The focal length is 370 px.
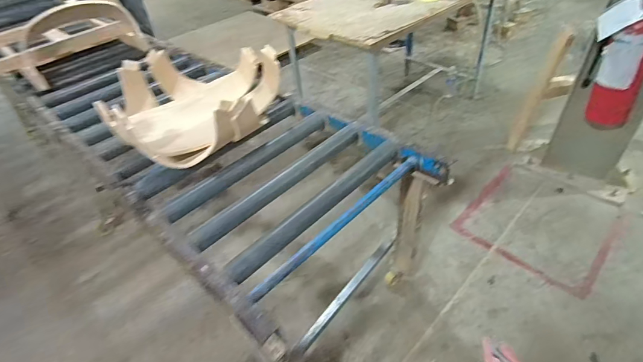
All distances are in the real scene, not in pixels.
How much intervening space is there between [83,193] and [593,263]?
2.378 m

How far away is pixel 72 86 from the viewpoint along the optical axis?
178.3 cm

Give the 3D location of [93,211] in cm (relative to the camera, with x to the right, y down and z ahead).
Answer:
(-116.0, 15.5, 186.8)

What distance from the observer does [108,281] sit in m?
1.635

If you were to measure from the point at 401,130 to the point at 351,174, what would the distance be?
55.37 inches

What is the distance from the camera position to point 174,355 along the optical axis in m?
1.325

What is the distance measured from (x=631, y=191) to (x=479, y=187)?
656 millimetres

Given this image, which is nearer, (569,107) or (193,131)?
(193,131)

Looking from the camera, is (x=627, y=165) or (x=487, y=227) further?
(x=627, y=165)

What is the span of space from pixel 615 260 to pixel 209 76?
74.68 inches

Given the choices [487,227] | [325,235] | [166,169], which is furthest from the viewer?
[487,227]

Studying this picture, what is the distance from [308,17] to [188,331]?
1.586 metres

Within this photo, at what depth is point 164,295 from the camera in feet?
4.809

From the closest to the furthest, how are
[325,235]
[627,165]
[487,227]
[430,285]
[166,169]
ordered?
1. [325,235]
2. [166,169]
3. [430,285]
4. [487,227]
5. [627,165]

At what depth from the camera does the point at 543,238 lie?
1.571 m

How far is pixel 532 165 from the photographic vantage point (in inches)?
74.26

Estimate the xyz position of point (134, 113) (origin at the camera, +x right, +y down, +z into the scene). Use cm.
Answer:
(-64.4, -23.2, 126.6)

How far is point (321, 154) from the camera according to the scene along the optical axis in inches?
44.95

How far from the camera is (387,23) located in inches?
59.78

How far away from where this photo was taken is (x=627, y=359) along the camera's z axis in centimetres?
120.3

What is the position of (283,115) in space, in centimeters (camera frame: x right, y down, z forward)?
(-12.6, -21.9, 122.5)

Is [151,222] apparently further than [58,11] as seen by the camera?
No

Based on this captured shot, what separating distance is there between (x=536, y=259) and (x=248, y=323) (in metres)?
1.305
